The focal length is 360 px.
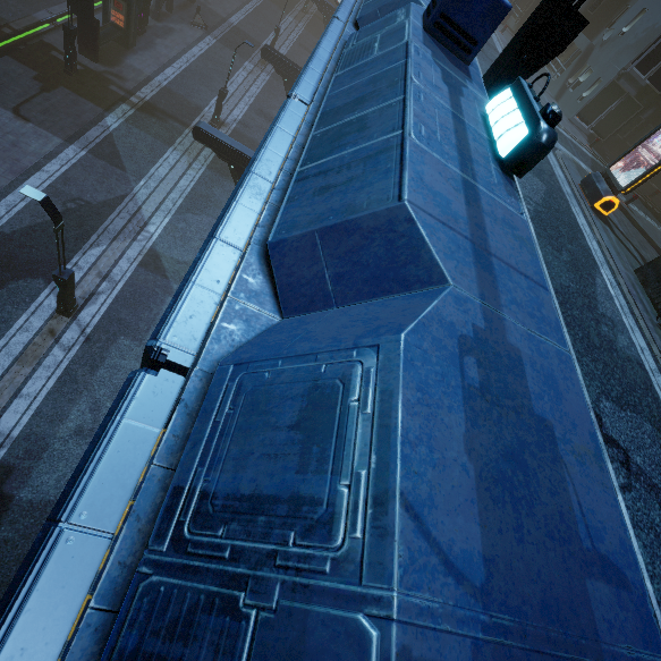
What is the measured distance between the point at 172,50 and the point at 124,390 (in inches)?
1338

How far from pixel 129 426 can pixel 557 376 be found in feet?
9.43

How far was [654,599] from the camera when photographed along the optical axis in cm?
452

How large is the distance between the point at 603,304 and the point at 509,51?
20.5 feet

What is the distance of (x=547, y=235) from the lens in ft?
31.3

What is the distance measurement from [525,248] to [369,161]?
4.11ft

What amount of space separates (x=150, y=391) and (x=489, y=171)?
3336mm

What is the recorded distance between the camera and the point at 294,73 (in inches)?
973

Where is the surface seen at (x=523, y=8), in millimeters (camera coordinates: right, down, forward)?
(19097, -31946, 37104)

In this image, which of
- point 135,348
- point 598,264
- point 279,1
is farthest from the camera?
point 279,1

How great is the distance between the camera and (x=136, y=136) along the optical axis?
20.9 m

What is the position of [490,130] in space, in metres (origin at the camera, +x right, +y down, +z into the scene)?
(1.60, -2.00, 3.73)

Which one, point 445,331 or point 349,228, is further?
point 349,228

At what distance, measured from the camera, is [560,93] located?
78.7 ft

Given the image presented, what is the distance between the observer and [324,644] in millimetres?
909

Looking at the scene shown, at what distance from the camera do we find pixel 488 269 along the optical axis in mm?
2132

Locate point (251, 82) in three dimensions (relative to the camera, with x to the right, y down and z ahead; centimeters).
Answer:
(-668, -2081, 3056)

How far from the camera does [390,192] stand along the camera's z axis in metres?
2.18

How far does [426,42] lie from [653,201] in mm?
26514

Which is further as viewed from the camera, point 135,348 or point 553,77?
point 553,77

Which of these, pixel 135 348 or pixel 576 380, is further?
pixel 135 348

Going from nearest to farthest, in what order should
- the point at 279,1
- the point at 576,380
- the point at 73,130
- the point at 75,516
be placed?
the point at 576,380 < the point at 75,516 < the point at 73,130 < the point at 279,1

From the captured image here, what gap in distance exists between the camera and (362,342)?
1.51 m
